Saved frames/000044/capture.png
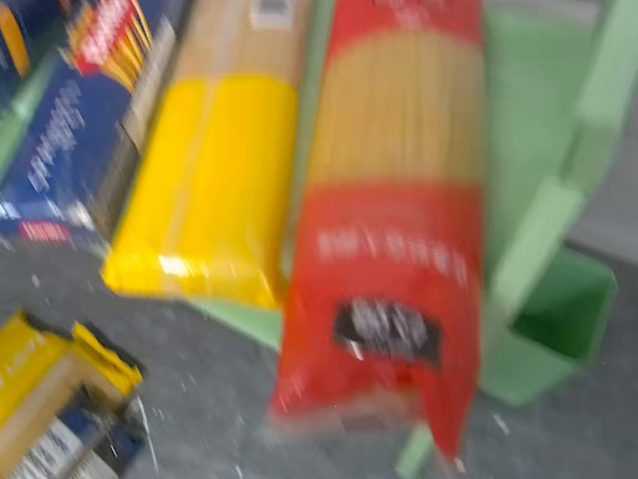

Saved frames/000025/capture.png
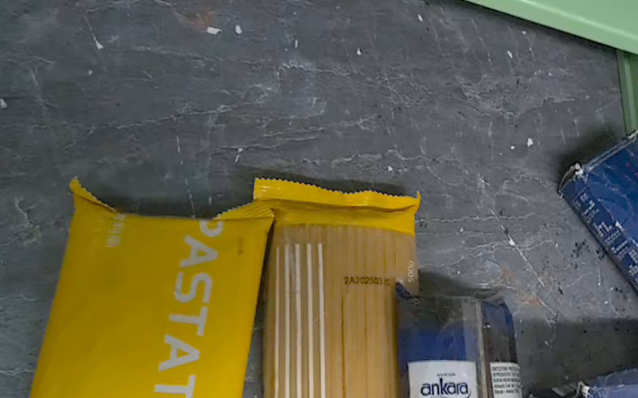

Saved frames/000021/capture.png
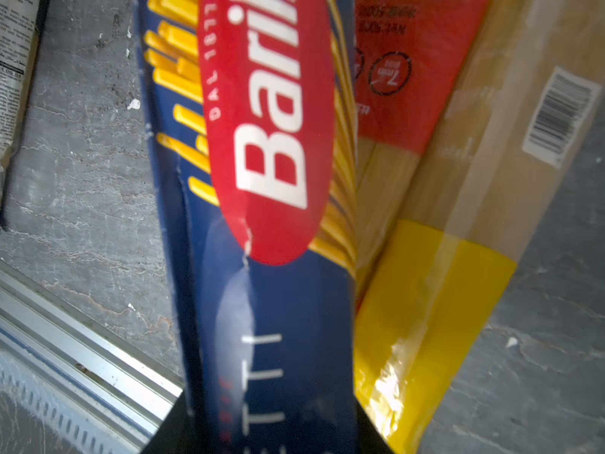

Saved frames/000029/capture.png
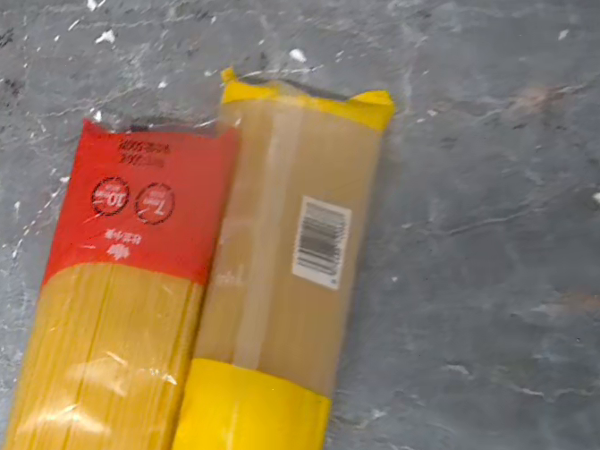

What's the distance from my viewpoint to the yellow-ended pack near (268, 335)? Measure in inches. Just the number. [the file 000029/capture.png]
11.3
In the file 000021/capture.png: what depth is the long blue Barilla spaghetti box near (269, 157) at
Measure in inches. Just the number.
2.2
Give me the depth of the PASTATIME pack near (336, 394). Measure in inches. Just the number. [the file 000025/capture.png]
10.6
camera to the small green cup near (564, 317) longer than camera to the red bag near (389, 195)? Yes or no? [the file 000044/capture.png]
yes
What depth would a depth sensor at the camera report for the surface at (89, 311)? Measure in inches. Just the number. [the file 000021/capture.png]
8.7
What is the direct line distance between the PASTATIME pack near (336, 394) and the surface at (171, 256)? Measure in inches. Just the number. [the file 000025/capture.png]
3.9
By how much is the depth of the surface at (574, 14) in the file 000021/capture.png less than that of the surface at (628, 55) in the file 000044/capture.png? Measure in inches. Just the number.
3.3
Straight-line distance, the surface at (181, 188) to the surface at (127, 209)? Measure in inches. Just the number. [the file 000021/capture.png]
7.5
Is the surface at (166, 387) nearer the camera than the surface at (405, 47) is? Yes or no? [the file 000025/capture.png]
yes
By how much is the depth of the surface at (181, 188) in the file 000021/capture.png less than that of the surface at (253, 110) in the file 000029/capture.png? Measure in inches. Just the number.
10.4
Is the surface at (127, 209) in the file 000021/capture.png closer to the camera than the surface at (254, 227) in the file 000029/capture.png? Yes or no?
yes
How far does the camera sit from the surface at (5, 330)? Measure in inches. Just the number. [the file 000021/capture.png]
9.4
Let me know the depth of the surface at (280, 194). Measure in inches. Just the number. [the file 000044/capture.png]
10.7
